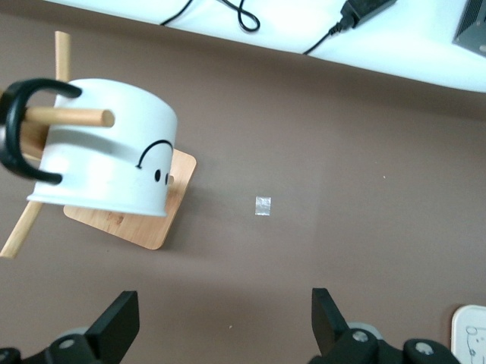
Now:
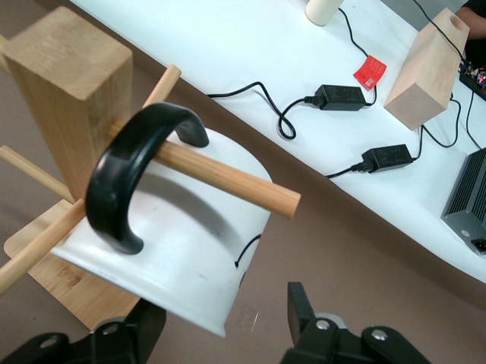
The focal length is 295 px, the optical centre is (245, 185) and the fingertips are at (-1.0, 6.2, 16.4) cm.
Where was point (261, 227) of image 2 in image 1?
[162, 134]
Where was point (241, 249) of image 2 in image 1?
[138, 156]
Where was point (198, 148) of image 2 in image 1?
[75, 99]
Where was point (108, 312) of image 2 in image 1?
[152, 232]
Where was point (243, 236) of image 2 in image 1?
[136, 146]
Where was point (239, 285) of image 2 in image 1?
[155, 179]
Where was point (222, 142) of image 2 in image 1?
[95, 86]
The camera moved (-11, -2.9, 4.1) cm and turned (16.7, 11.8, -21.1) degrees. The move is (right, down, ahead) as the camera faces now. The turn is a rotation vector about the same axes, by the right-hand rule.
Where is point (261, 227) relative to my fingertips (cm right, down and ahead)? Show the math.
In image 1: (162, 134)
Lens distortion: small
Without the rotation = (162, 134) rotated by (-16.7, -11.8, 21.1) degrees = (105, 179)
Disparity in x = 105 - 261 = -156 px
Pixels from centre = 105 - 245 = -140 px
Depth = (focal length * move right - pixels from centre * move ahead) / disparity = (295 * (-11) - (-140) * 4.1) / (-156) = (-3245 - (-574)) / (-156) = -2671 / (-156) = 17.1 cm
Right of the camera = (x - centre x) * depth / focal length = (261 - 245) * 17.1 / 295 = 0.9 cm
Down from the camera = (y - centre y) * depth / focal length = (227 - 185) * 17.1 / 295 = 2.4 cm
From the fingertips = (right, down, depth) - fingertips = (0.9, 2.4, 17.1) - (-1.0, 6.2, 16.4) = (1.9, -3.8, 0.7) cm
If I closed now, would that point be between the fingertips? no
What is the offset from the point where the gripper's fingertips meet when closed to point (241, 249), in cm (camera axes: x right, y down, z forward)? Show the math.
In image 1: (138, 156)
Lens distortion: small
Without the rotation = (138, 156) rotated by (-16.7, -11.8, 21.1) degrees = (68, 190)
Disparity in x = 68 - 241 = -173 px
Pixels from centre = 68 - 245 = -177 px
Depth = (focal length * move right - pixels from centre * move ahead) / disparity = (295 * (-11) - (-177) * 4.1) / (-173) = (-3245 - (-725.7)) / (-173) = -2519.3 / (-173) = 14.6 cm
Right of the camera = (x - centre x) * depth / focal length = (241 - 245) * 14.6 / 295 = -0.2 cm
Down from the camera = (y - centre y) * depth / focal length = (249 - 185) * 14.6 / 295 = 3.2 cm
From the fingertips = (right, down, depth) - fingertips = (-0.2, 3.2, 14.6) - (-1.0, 6.2, 16.4) = (0.8, -3.0, -1.8) cm
If I closed now, would that point be between the fingertips? no
